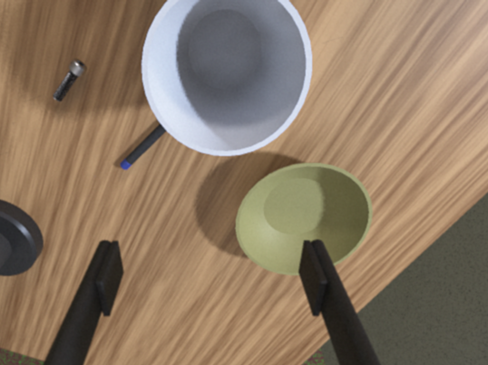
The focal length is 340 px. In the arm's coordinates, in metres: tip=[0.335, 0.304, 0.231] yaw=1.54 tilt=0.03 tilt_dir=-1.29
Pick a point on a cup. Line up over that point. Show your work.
Cup: at (227, 72)
Spot straight below the gripper: (216, 118)
Offset right in the image: about 0.009 m
Offset up in the image: about 0.037 m
Image right, in the arm's axes = (cos(yaw), sin(yaw)) = (cos(1.54), sin(1.54)) = (0.031, 1.000)
Image up, in the arm's axes = (-sin(yaw), cos(yaw)) = (-1.000, 0.031)
Move = offset right * image right + offset up * image up = 0.009 * (0.031, 1.000) + 0.037 * (-1.000, 0.031) = (-0.037, 0.010) m
New position = tip + move = (0.335, 0.304) + (-0.037, 0.010) = (0.298, 0.314) m
Distance to move = sqrt((-0.037)^2 + 0.010^2) = 0.038 m
Lined up to begin with (within 0.02 m)? 0.038 >= 0.02, so no
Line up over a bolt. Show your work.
Bolt: at (70, 79)
Spot straight below the gripper: (216, 118)
Offset right in the image: about -0.115 m
Offset up in the image: about 0.032 m
Image right, in the arm's axes = (cos(yaw), sin(yaw)) = (cos(1.54), sin(1.54)) = (0.031, 1.000)
Image up, in the arm's axes = (-sin(yaw), cos(yaw)) = (-1.000, 0.031)
Move = offset right * image right + offset up * image up = -0.115 * (0.031, 1.000) + 0.032 * (-1.000, 0.031) = (-0.036, -0.114) m
New position = tip + move = (0.335, 0.304) + (-0.036, -0.114) = (0.299, 0.190) m
Distance to move = sqrt((-0.036)^2 + (-0.114)^2) = 0.120 m
Lined up to begin with (within 0.02 m)? 0.120 >= 0.02, so no
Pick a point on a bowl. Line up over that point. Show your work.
Bowl: at (303, 216)
Spot straight below the gripper: (216, 118)
Offset right in the image: about 0.087 m
Offset up in the image: about -0.096 m
Image right, in the arm's axes = (cos(yaw), sin(yaw)) = (cos(1.54), sin(1.54)) = (0.031, 1.000)
Image up, in the arm's axes = (-sin(yaw), cos(yaw)) = (-1.000, 0.031)
Move = offset right * image right + offset up * image up = 0.087 * (0.031, 1.000) + (-0.096) * (-1.000, 0.031) = (0.099, 0.084) m
New position = tip + move = (0.335, 0.304) + (0.099, 0.084) = (0.434, 0.388) m
Distance to move = sqrt(0.099^2 + 0.084^2) = 0.130 m
Lined up to begin with (within 0.02 m)? 0.130 >= 0.02, so no
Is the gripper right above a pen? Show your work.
Pen: at (142, 147)
Spot straight below the gripper: (216, 118)
Offset right in the image: about -0.064 m
Offset up in the image: about -0.024 m
Image right, in the arm's axes = (cos(yaw), sin(yaw)) = (cos(1.54), sin(1.54)) = (0.031, 1.000)
Image up, in the arm's axes = (-sin(yaw), cos(yaw)) = (-1.000, 0.031)
Move = offset right * image right + offset up * image up = -0.064 * (0.031, 1.000) + (-0.024) * (-1.000, 0.031) = (0.022, -0.065) m
New position = tip + move = (0.335, 0.304) + (0.022, -0.065) = (0.357, 0.239) m
Distance to move = sqrt(0.022^2 + (-0.065)^2) = 0.069 m
Lined up (within 0.02 m)? 0.069 >= 0.02, so no
